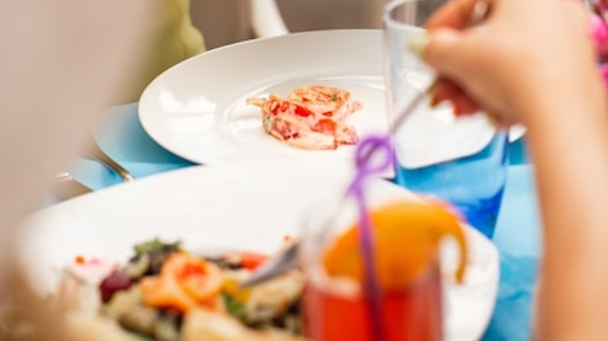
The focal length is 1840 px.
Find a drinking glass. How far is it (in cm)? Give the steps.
Position in the image: (436, 128)
Edge pixels: (392, 0), (488, 235)
Size in pixels = √((488 - 392)² + (235 - 0)²) = 254 px
Physical size ≈ 14.9 cm
Depth = focal length · physical size / size in pixels = 1840 · 14.9 / 254 = 107.9 cm
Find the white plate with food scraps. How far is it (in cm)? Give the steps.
Position in the image: (235, 228)
Edge pixels: (26, 219), (496, 259)
Size in pixels = √((496 - 26)² + (259 - 219)²) = 472 px
Physical size ≈ 28.1 cm
Depth = focal length · physical size / size in pixels = 1840 · 28.1 / 472 = 109.5 cm
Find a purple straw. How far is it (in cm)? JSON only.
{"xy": [366, 170], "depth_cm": 89.4}
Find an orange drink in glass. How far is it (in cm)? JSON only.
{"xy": [386, 296], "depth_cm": 85.9}
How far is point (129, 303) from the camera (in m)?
0.98
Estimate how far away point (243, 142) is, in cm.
124.2
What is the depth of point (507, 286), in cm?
104.2
